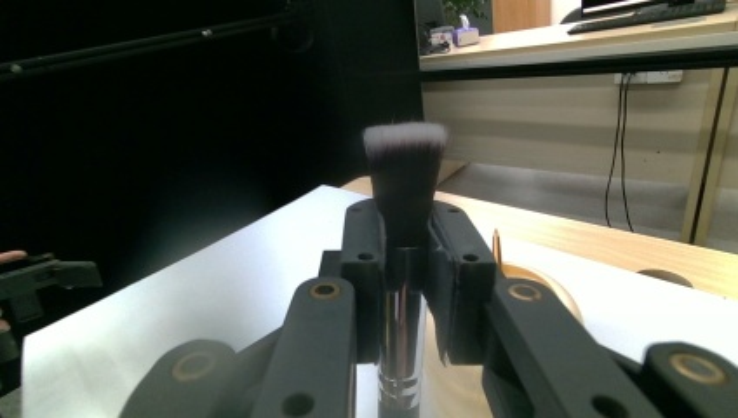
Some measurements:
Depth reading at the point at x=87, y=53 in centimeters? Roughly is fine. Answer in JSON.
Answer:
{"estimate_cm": 104}
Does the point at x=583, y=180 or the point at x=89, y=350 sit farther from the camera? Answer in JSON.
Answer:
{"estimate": "point at x=583, y=180"}
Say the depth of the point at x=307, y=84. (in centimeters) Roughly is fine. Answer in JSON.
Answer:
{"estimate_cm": 152}
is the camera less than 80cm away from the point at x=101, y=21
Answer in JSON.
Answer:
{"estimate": false}
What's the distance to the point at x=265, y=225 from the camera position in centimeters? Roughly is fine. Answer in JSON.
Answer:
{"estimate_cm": 63}
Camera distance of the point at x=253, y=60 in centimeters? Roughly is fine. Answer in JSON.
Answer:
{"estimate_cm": 135}
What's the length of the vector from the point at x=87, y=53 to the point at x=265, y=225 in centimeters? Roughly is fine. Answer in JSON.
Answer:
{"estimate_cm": 86}
